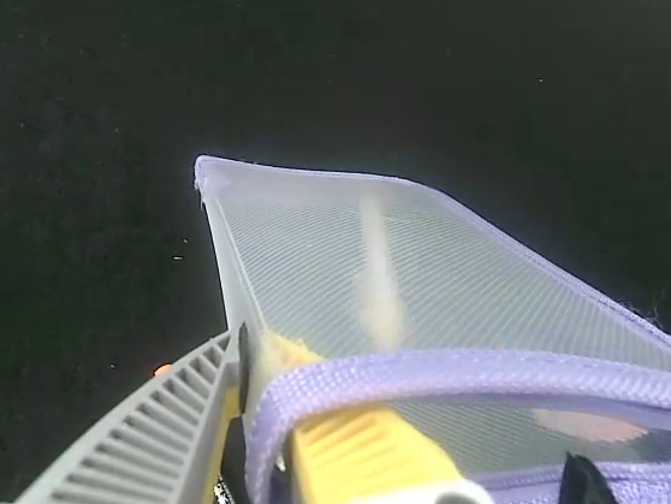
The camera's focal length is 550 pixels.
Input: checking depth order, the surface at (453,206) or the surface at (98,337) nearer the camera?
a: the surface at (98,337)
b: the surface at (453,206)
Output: a: the surface at (98,337)
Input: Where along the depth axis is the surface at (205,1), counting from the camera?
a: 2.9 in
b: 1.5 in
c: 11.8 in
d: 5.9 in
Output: c: 11.8 in
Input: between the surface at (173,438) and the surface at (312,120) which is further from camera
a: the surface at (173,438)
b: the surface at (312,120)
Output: b: the surface at (312,120)
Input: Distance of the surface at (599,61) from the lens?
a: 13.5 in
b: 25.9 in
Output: a: 13.5 in
